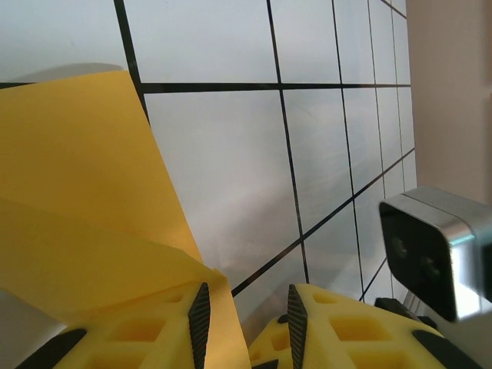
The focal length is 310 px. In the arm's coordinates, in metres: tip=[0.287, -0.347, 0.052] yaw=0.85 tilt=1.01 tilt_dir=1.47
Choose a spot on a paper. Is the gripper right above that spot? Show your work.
Paper: at (91, 213)
Going straight down, the gripper lands at: (163, 276)
Gap right in the picture: about -0.030 m
Gap up in the picture: about 0.025 m
Picture right, in the arm's axes = (cos(yaw), sin(yaw)) = (cos(0.85), sin(0.85)) = (0.660, 0.751)
Picture up, in the arm's axes = (-sin(yaw), cos(yaw)) = (-0.751, 0.660)
Move = gap right * picture right + gap up * picture up = -0.030 * (0.660, 0.751) + 0.025 * (-0.751, 0.660) = (-0.039, -0.006) m
New position = tip + move = (0.287, -0.347) + (-0.039, -0.006) = (0.248, -0.353) m
Length of the move = sqrt((-0.039)^2 + (-0.006)^2) = 0.039 m
Lined up (within 0.02 m)? 0.039 >= 0.02, so no
